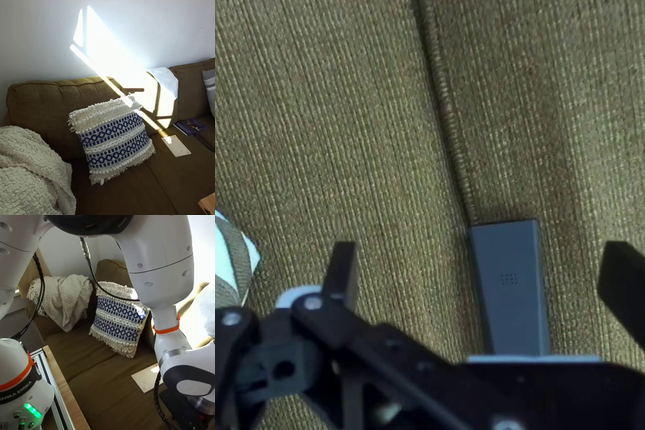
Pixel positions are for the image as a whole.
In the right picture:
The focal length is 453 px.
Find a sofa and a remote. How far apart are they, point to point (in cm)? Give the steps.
Sofa: at (313, 140), depth ~ 29.9 cm
Remote: at (510, 288), depth ~ 30.1 cm
Difference in the image plane ~ 16.3 cm
Depth difference = 30.1 - 29.9 = 0.2 cm
Total distance = sqrt(difference in the image plane**2 + depth difference**2) = sqrt(16.3**2 + 0.2**2) = 16.3 cm
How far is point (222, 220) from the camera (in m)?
0.284
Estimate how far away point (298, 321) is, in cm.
10.9
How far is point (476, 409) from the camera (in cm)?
7.2
